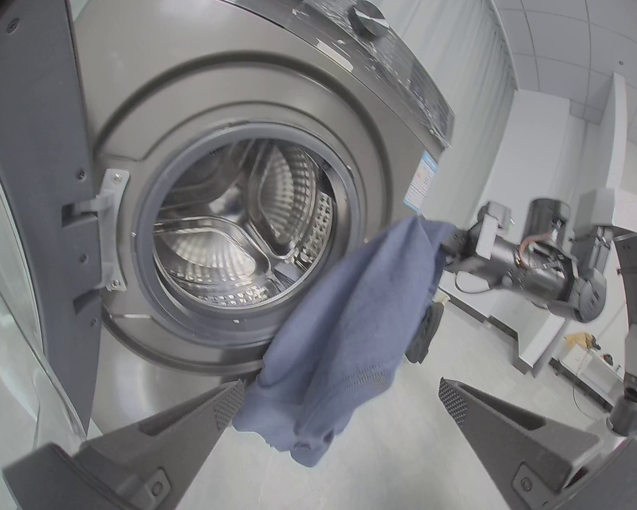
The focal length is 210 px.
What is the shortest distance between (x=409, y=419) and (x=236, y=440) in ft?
1.855

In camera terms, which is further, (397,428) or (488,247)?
(397,428)

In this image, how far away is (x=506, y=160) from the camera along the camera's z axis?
5.724 ft

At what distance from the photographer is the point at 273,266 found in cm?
62.5

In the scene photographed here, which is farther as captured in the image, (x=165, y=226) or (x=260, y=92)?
(x=165, y=226)

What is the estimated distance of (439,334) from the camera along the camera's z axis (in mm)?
1288

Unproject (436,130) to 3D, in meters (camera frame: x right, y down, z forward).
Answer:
(0.210, -0.236, 0.325)

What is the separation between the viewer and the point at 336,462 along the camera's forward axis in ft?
1.242

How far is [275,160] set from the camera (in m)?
0.520

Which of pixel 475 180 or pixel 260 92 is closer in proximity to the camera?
pixel 260 92

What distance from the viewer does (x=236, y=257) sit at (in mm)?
564

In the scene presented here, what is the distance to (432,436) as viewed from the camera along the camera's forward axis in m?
0.494

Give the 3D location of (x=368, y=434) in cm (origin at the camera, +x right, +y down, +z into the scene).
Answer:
(14.0, 52.8, 47.7)

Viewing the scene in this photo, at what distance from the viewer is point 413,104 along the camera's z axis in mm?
277

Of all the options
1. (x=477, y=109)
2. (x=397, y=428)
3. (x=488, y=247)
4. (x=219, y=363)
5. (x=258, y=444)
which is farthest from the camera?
(x=477, y=109)

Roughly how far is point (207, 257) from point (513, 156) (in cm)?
293.6

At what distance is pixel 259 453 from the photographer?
1.179 ft

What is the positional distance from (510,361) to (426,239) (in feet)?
6.478

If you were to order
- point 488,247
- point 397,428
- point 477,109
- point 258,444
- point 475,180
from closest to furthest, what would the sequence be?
point 488,247
point 258,444
point 397,428
point 477,109
point 475,180

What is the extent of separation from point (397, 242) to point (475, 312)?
2.502m

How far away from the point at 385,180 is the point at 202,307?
36.8 cm

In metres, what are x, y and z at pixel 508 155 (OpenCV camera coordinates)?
(2.095, -1.192, 1.724)

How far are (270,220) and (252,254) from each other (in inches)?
4.24
